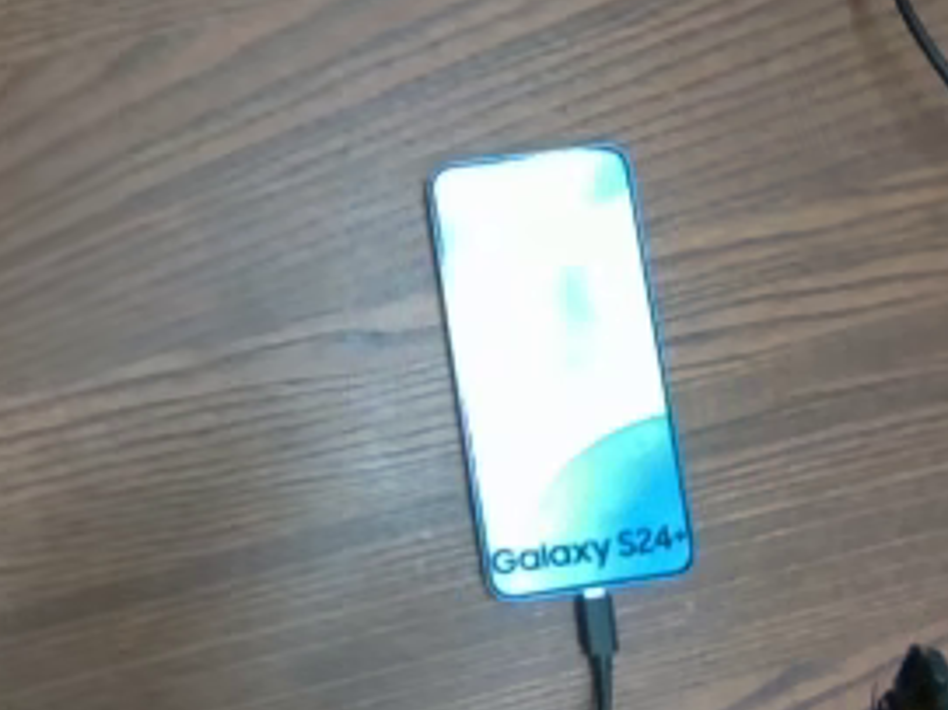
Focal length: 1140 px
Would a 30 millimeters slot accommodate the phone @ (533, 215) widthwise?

no

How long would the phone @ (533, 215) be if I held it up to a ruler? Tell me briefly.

I'd guess 157 millimeters.

